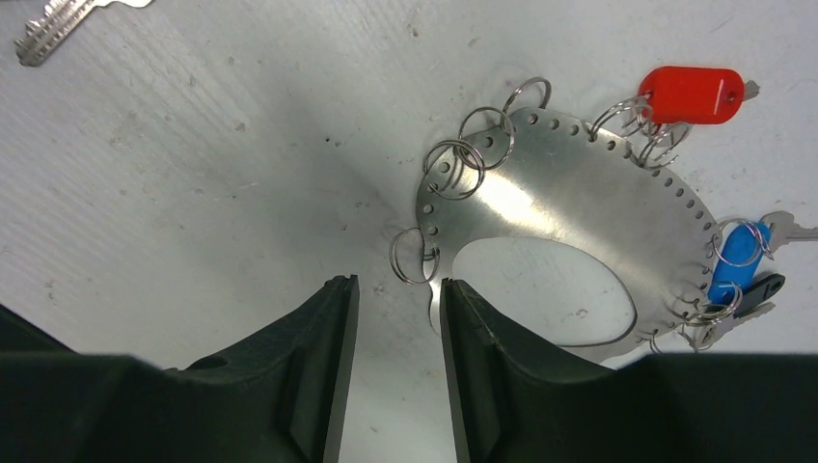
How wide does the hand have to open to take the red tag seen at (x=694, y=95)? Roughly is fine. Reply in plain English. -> I'd say 2cm.
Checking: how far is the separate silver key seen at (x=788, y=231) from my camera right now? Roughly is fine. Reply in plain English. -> It's about 22cm away.
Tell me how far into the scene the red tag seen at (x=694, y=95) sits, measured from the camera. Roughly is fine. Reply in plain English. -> The red tag seen at (x=694, y=95) sits about 17cm away.
